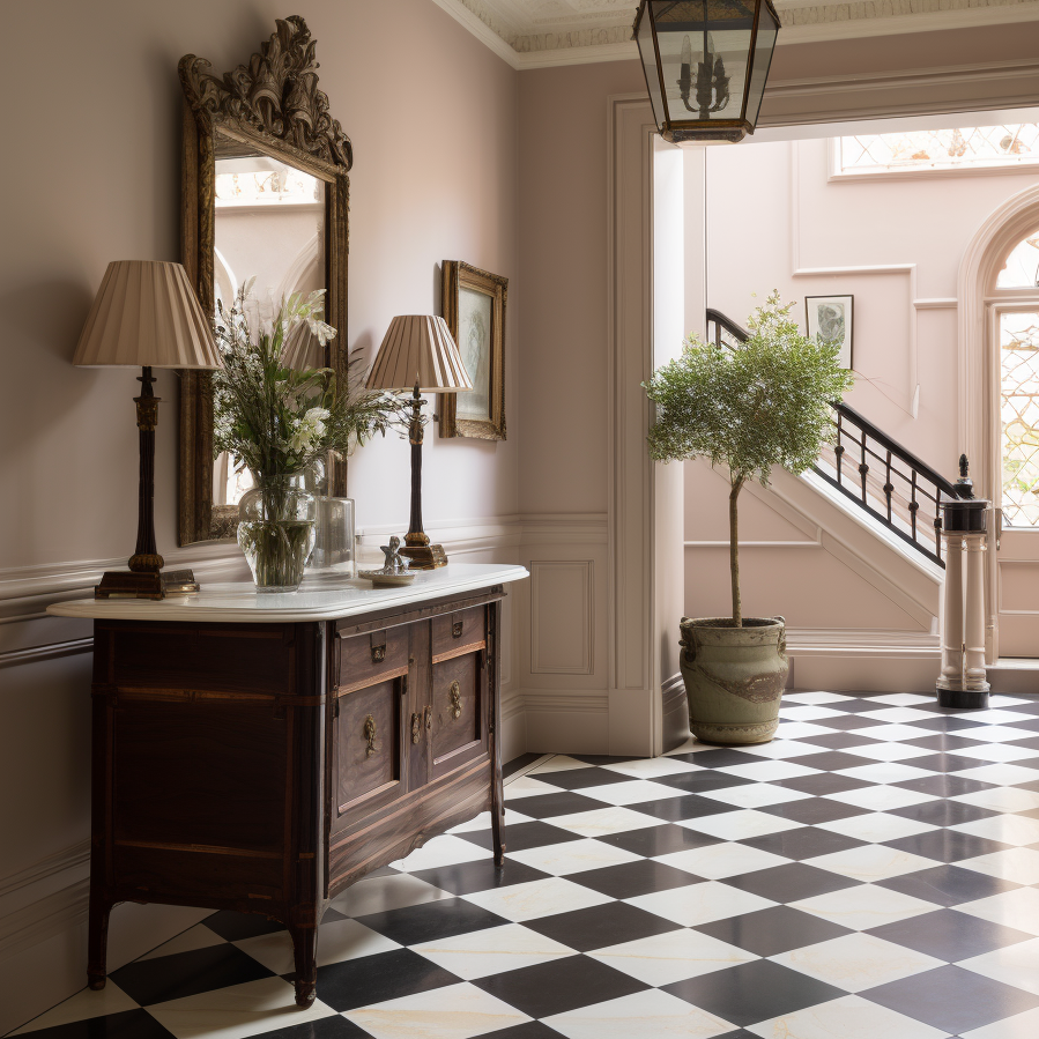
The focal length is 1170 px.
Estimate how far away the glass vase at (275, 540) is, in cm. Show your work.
Endpoints: (275, 475), (275, 592)
Real size ≈ 31.2 cm
Apparent size = 592 - 475 = 117 px
Distance = focal length · real size / apparent size = 1170 · 31.2 / 117 = 312.0 cm
